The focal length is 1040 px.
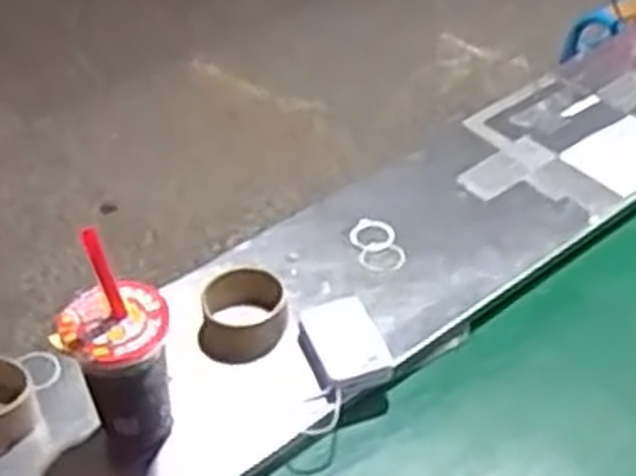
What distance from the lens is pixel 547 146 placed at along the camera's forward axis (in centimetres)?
123.7

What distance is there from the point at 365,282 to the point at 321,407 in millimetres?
170

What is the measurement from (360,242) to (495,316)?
0.552ft

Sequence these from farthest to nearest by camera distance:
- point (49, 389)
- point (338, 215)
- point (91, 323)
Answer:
point (338, 215), point (49, 389), point (91, 323)

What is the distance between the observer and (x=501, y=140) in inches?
48.69

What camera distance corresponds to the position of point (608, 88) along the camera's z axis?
1.337 m

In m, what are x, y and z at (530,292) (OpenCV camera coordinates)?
(0.223, 0.057, 1.078)

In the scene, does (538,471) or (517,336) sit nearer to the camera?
(538,471)

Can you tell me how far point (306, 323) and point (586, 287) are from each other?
0.310m

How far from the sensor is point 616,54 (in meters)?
1.371

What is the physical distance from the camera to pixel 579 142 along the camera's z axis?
1.240 meters

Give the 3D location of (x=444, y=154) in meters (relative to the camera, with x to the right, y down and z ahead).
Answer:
(0.148, -0.097, 1.211)

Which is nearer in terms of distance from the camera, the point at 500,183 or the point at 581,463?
the point at 581,463

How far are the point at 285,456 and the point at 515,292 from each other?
312 millimetres

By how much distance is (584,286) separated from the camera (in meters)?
1.091

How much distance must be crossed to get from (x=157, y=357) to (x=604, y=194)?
1.931ft

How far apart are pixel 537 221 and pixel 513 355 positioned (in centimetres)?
18.2

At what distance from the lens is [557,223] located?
1138 millimetres

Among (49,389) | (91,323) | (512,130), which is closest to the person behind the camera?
(91,323)

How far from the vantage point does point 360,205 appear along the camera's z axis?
1136 mm

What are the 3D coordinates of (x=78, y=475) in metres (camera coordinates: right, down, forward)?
(-0.210, 0.208, 0.910)

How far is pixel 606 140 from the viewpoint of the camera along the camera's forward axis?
125.3 centimetres

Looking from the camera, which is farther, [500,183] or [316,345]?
[500,183]
